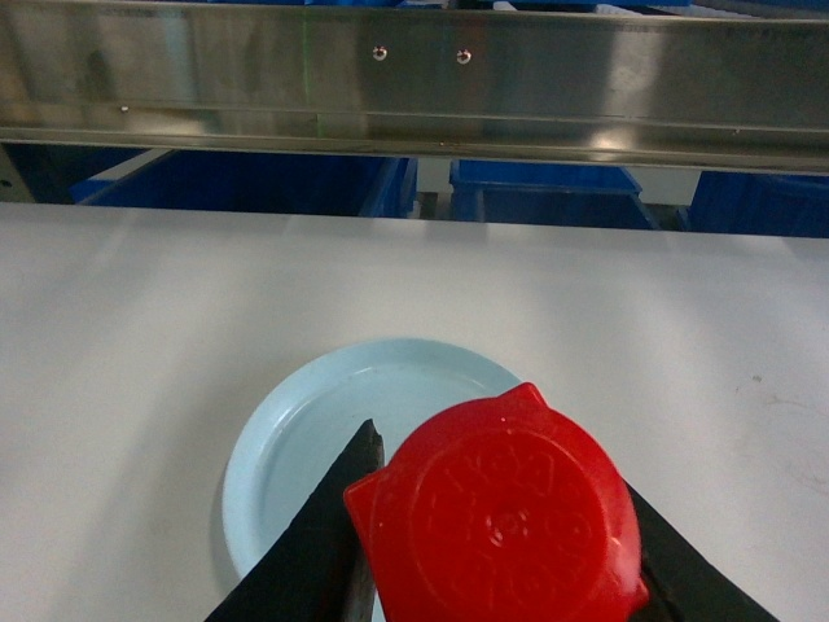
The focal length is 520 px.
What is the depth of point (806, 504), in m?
0.28
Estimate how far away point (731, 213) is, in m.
0.76
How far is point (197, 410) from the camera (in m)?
0.32
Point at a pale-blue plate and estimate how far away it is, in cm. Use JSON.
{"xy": [292, 434], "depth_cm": 29.9}
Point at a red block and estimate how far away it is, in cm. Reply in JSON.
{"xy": [499, 520], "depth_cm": 6.2}
